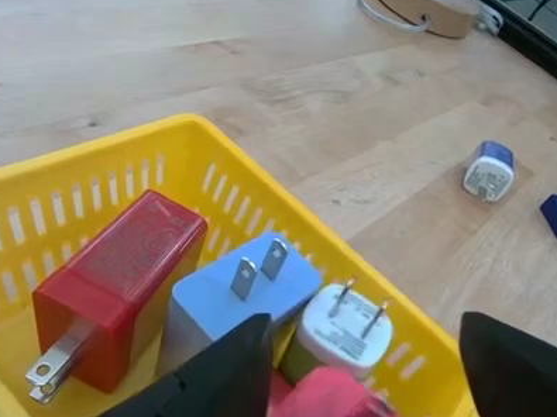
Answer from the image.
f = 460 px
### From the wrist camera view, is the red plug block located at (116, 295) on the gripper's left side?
yes

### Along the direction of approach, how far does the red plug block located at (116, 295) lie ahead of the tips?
2.6 cm

